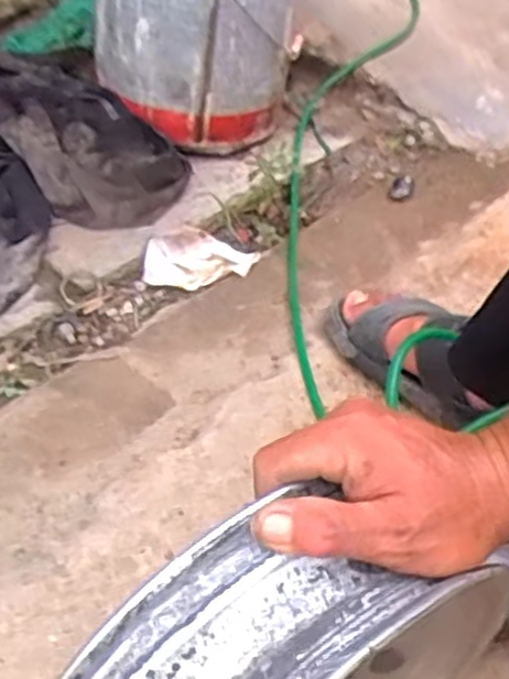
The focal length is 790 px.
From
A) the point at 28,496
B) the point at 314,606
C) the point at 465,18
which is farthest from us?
the point at 465,18

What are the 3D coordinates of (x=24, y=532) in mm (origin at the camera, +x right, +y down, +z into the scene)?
(-192, 161, 650)

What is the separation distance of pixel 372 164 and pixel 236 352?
51.6 centimetres

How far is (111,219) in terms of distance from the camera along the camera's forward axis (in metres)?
0.973

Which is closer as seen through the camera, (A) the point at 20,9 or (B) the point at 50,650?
(B) the point at 50,650

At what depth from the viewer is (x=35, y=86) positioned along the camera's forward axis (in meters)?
1.112

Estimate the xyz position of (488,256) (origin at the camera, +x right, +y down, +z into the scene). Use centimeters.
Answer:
(29.6, -10.4, 101.3)

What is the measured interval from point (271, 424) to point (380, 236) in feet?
1.303

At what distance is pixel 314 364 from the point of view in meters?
0.812

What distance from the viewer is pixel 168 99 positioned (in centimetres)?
106.8

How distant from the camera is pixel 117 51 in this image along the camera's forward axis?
1.026m

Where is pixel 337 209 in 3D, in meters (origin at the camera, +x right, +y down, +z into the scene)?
(0.115, -0.179, 1.098)

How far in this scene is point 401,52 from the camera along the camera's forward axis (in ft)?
4.380

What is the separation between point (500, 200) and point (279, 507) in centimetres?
89.6

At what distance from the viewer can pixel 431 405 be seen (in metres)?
0.765

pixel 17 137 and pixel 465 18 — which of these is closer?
pixel 17 137

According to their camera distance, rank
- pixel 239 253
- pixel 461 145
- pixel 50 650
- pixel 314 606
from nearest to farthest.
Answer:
pixel 314 606, pixel 50 650, pixel 239 253, pixel 461 145

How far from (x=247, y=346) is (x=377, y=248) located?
271 mm

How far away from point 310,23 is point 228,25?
0.316m

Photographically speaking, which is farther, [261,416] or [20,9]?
[20,9]

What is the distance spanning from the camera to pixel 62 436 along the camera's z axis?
0.734 meters

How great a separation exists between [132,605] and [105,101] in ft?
2.931

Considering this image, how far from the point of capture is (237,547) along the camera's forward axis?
341mm
